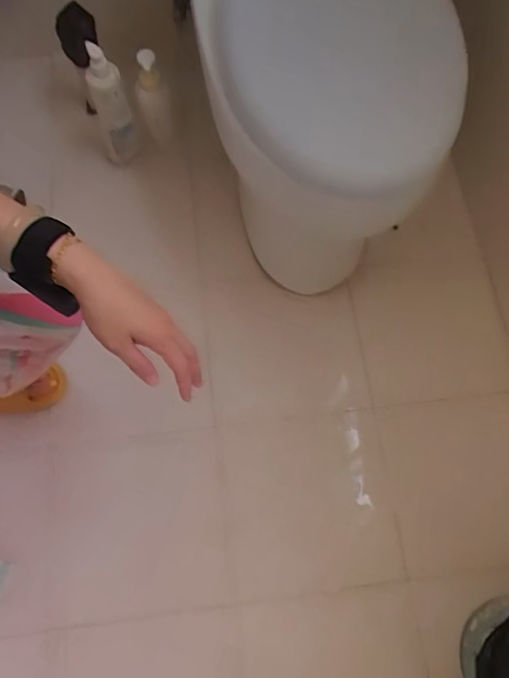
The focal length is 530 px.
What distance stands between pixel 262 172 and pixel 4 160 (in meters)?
1.178

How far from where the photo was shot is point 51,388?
0.934 meters

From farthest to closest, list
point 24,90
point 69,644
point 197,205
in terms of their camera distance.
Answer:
point 24,90 > point 197,205 > point 69,644

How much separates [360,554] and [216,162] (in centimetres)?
74.7

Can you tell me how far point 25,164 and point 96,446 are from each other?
3.432 feet

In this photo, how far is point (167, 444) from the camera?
91.8 centimetres

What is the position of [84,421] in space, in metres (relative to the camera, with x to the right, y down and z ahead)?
(-0.297, 0.145, 0.923)

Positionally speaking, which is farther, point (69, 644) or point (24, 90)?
point (24, 90)

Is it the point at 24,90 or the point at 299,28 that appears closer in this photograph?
the point at 299,28

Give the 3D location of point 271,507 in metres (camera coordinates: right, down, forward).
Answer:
(0.029, 0.288, 0.897)

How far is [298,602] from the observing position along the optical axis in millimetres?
871

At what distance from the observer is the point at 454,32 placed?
621 millimetres

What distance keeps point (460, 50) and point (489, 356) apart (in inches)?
25.90

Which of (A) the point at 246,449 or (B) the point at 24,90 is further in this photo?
(B) the point at 24,90

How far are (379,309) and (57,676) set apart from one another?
3.125ft

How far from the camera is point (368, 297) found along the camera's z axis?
126.1cm

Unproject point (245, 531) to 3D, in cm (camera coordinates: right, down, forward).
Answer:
(-1.5, 32.4, 88.4)

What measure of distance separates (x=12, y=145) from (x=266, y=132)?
117.5 cm

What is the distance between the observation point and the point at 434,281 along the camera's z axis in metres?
1.141

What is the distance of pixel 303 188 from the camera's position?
0.692m

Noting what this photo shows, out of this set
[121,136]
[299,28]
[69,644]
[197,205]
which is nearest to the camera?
[299,28]

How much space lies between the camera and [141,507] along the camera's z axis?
0.898 meters

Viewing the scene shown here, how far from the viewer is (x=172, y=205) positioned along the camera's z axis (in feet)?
3.792
